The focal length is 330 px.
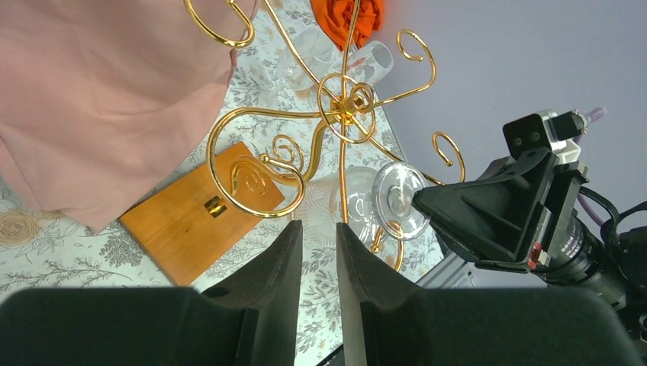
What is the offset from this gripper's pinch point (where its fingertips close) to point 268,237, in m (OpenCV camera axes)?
(-0.091, 0.065, 0.386)

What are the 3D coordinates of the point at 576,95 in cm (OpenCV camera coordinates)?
(47.7, -17.2, 61.5)

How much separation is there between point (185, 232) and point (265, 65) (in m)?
0.363

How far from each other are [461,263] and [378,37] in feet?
2.095

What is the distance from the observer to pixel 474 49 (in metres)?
0.720

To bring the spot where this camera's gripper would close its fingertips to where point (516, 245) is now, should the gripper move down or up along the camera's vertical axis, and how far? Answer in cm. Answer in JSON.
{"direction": "down", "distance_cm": 2.4}

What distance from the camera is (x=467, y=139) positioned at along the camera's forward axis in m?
0.782

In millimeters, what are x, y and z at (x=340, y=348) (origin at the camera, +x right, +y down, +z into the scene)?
(26, 278, 558)

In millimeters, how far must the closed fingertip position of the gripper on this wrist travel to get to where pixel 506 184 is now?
179

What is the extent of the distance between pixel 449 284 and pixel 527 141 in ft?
1.871

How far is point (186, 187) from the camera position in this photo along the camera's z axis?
45.5cm

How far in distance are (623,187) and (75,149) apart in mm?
860

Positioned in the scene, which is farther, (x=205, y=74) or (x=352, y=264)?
(x=205, y=74)

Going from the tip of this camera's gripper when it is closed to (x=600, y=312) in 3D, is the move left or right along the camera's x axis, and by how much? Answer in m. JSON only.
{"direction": "right", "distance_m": 0.030}

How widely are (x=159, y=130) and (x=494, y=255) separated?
421 millimetres

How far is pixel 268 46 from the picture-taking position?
65.5 centimetres

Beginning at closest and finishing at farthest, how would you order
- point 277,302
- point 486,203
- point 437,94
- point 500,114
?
point 277,302 < point 486,203 < point 500,114 < point 437,94

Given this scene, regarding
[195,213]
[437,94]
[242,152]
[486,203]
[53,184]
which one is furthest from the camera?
[437,94]

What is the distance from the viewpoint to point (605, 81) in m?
0.582

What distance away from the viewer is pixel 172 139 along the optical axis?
0.449 metres

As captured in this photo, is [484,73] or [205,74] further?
[484,73]

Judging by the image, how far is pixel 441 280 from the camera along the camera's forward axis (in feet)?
2.542

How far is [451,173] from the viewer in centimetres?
83.0

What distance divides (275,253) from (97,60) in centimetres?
37.7

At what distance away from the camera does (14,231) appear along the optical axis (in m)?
0.350

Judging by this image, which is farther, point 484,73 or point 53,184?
point 484,73

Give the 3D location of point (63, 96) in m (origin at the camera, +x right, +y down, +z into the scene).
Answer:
(-0.287, -0.099, 0.356)
